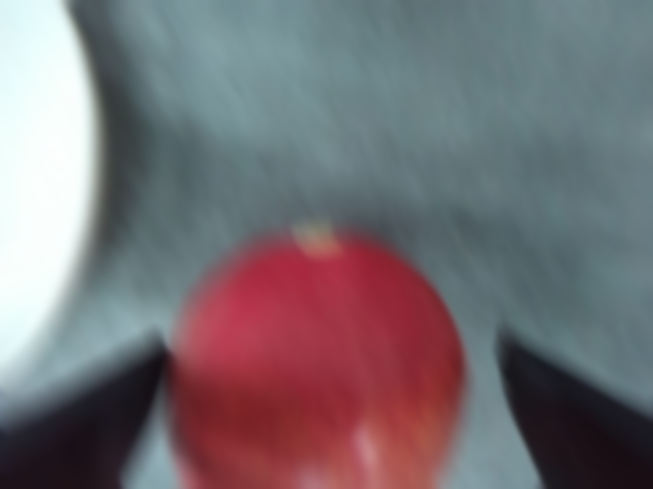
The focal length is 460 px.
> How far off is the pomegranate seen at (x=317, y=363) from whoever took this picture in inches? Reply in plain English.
Looks like 3.7 inches.
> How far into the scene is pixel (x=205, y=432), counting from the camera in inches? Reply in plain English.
That's 3.7 inches.
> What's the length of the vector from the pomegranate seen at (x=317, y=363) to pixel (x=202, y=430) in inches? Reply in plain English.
Around 1.1 inches.
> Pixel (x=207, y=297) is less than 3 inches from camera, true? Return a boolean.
False
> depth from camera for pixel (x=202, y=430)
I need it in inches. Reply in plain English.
Maybe 3.7 inches.
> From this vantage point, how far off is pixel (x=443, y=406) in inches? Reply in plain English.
4.0 inches.
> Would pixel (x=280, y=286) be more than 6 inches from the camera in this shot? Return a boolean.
False
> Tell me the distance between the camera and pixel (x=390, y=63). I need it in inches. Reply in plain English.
6.1 inches, roughly.
